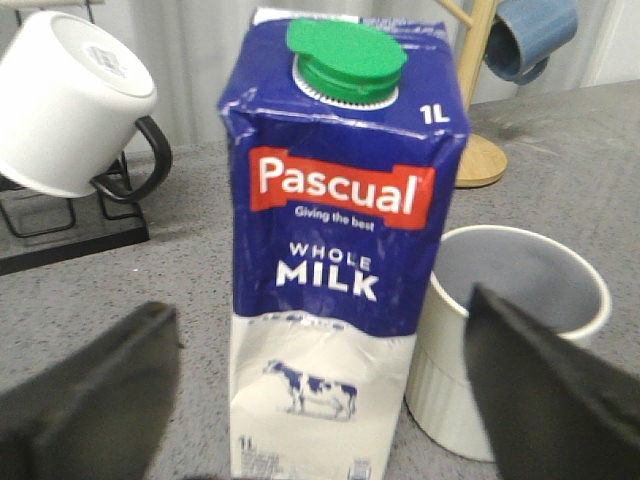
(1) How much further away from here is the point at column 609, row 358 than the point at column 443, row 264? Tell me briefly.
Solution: 7.3 cm.
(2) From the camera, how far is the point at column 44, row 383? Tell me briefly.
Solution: Maybe 7.6 cm.
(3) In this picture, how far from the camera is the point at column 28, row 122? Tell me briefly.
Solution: Estimated at 29.2 cm.
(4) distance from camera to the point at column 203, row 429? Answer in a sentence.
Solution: The depth is 25.3 cm.
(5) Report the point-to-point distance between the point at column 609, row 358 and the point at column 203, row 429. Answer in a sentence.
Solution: The distance is about 26.0 cm.
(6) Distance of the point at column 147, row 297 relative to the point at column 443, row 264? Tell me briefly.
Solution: Around 19.4 cm, point to point.
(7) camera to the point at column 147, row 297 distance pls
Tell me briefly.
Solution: About 32.7 cm.
